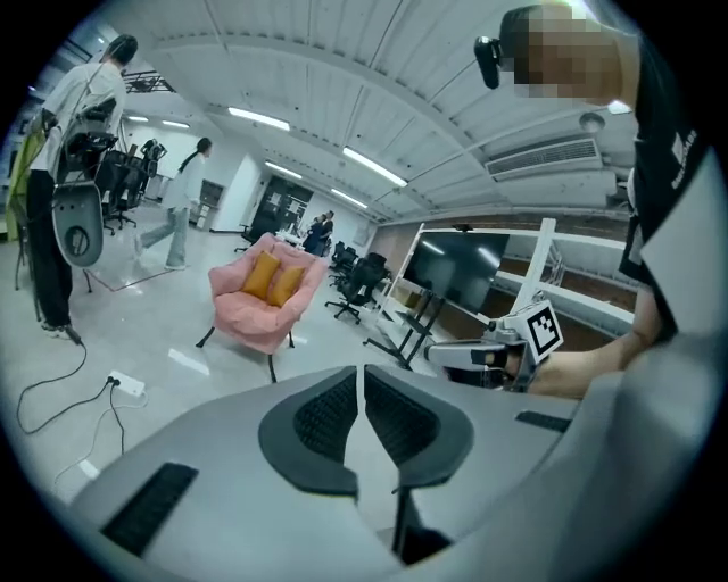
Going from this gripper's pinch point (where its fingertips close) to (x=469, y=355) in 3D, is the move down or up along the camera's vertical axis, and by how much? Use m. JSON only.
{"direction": "down", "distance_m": 0.030}

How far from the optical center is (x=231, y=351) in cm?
102.3

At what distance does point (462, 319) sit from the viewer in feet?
6.781

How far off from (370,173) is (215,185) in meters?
3.858

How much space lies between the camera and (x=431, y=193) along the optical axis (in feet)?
10.614

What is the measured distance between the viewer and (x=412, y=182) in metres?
3.165

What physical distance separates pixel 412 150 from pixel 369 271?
2026 millimetres

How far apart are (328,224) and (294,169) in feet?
7.526

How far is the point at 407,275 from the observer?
2185mm

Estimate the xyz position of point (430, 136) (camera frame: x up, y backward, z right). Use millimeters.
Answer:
(1975, -1756, 899)

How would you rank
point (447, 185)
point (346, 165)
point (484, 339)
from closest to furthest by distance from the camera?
1. point (484, 339)
2. point (447, 185)
3. point (346, 165)

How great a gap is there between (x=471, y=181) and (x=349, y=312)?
293.2 cm

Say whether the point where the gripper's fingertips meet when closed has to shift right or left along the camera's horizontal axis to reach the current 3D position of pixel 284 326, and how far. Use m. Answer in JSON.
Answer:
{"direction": "left", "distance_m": 0.450}

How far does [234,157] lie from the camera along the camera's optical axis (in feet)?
10.310

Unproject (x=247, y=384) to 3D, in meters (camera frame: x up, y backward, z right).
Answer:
(-0.614, -0.866, -0.714)

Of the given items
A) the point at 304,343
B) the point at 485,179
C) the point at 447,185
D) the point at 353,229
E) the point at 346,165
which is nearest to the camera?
the point at 304,343

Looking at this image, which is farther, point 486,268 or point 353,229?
point 353,229

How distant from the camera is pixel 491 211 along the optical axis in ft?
6.907

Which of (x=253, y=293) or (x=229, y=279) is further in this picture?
(x=253, y=293)

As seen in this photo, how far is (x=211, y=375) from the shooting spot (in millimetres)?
764

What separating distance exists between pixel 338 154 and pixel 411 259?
8.691 feet

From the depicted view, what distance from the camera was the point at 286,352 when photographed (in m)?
1.340

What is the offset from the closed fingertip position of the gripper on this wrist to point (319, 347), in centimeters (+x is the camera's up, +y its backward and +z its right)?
(-56.3, -154.2, -44.4)

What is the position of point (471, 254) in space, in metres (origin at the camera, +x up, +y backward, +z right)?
(0.291, -1.386, 0.982)

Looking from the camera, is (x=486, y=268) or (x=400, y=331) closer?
(x=486, y=268)

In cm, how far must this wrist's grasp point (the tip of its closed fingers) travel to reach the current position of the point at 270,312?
106.7

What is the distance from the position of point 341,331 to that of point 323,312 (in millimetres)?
506
